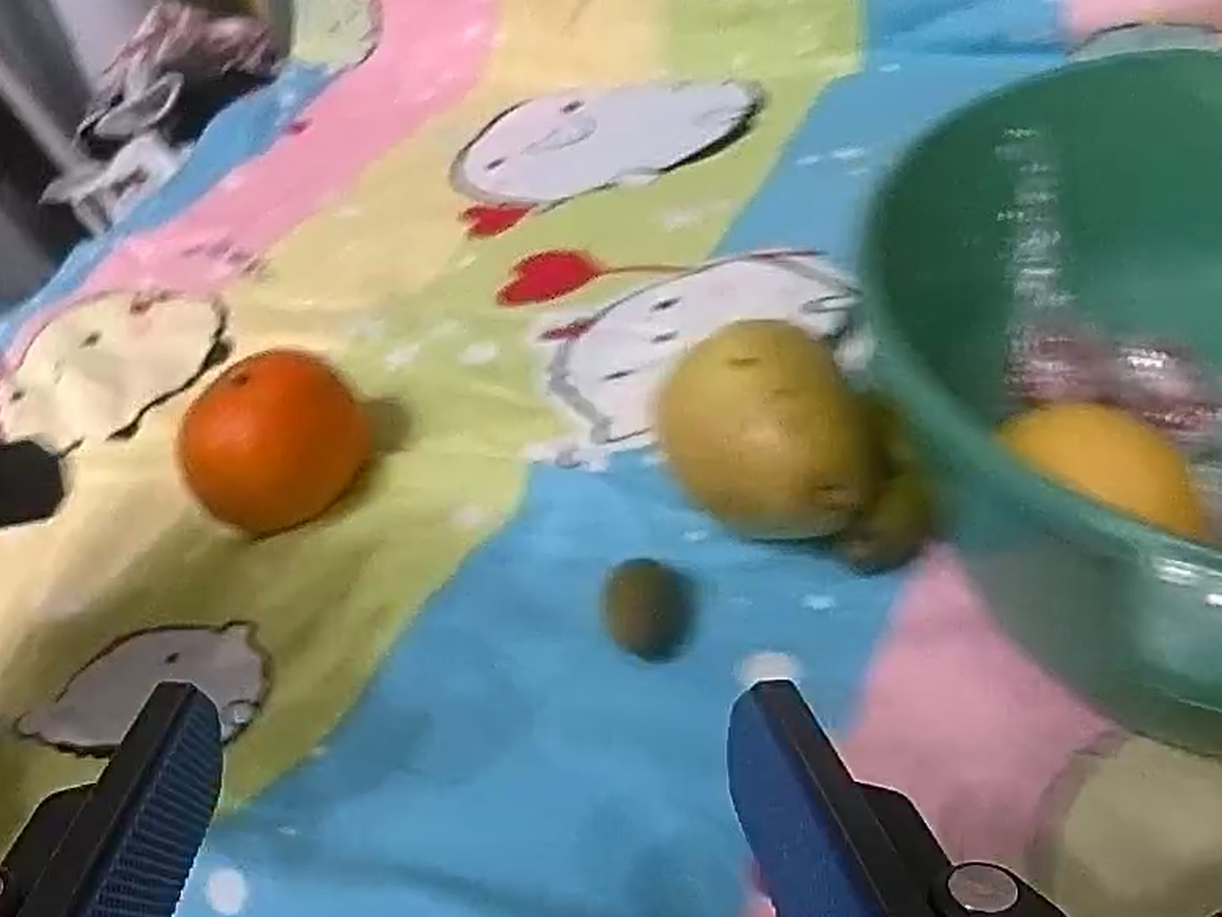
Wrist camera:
Loading items starting from the right side of the image, is the yellow fruit seen at [1101, 467] loaded before or after the small green fruit seen at [645, 609]?
Answer: Before
Splitting the picture with one vertical line so the small green fruit seen at [645, 609] and the yellow fruit seen at [1101, 467] land on different sides, which side gets the yellow fruit seen at [1101, 467]: left or right?
Answer: Right
